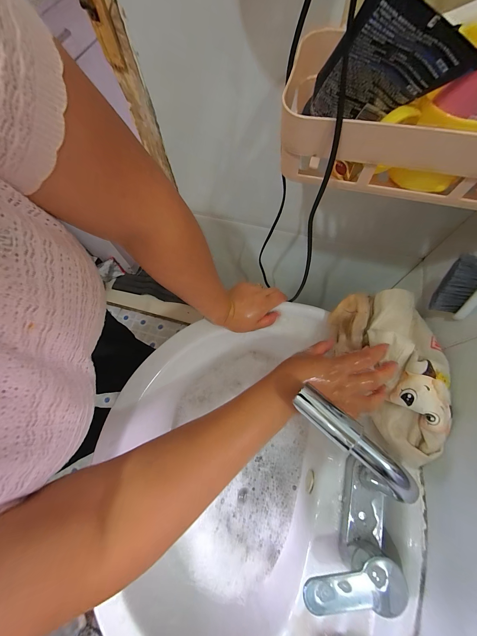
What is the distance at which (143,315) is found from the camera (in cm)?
129.2

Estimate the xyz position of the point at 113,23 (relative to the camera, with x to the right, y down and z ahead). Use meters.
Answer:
(-0.134, -0.316, 0.261)

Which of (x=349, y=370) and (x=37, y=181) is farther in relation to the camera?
(x=349, y=370)

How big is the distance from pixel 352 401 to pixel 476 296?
0.17 meters

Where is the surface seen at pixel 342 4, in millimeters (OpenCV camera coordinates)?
(91, -274, 212)

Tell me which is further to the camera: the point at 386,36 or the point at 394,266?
the point at 394,266

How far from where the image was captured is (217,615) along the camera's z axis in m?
0.33

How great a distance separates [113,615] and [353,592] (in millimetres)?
288

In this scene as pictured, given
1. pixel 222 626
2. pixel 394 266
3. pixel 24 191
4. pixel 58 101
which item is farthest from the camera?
pixel 394 266

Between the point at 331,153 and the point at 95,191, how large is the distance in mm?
191

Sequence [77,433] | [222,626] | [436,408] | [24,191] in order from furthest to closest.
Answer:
[222,626] → [436,408] → [77,433] → [24,191]

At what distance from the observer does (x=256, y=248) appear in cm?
53.0

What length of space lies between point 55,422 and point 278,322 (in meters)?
0.33

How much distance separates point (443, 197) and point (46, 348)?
360 millimetres

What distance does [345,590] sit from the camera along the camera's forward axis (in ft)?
0.80

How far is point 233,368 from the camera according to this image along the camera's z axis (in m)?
0.47

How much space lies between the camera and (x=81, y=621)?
0.50 metres

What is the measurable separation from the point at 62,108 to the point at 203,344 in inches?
13.86

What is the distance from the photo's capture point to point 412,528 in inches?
11.03

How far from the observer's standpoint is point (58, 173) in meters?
0.15

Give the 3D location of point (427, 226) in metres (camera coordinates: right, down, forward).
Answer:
(0.271, -0.131, 0.349)

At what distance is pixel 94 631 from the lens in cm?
51.0

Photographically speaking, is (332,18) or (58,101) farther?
(332,18)
